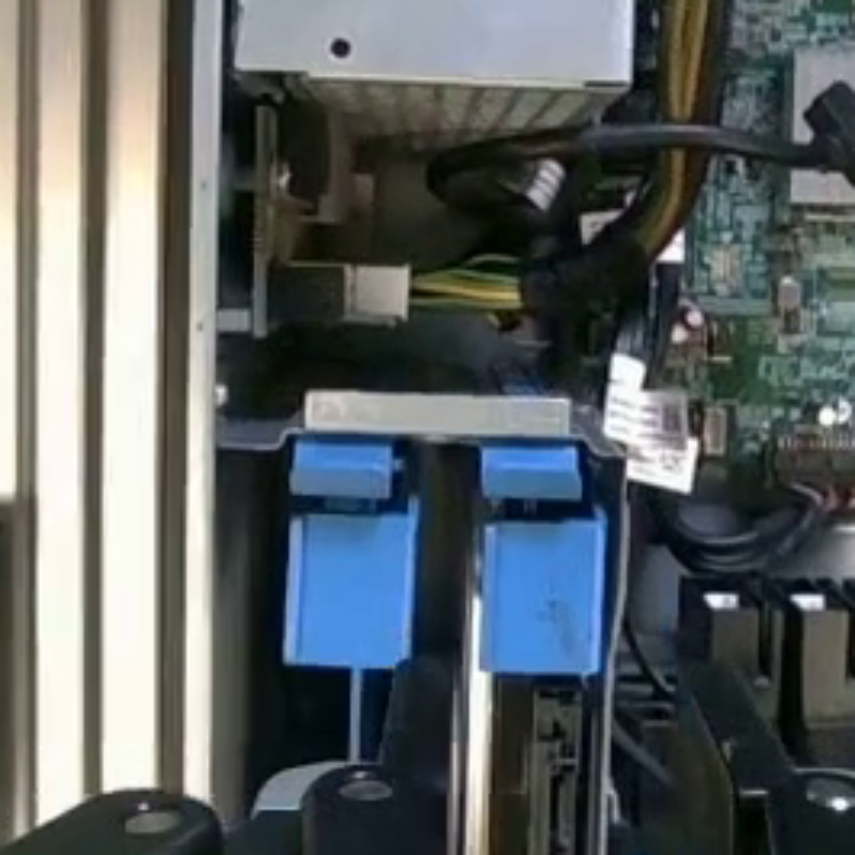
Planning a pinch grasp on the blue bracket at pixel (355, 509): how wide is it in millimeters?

21

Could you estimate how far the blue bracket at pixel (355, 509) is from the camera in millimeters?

215

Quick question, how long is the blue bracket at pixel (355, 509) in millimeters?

39

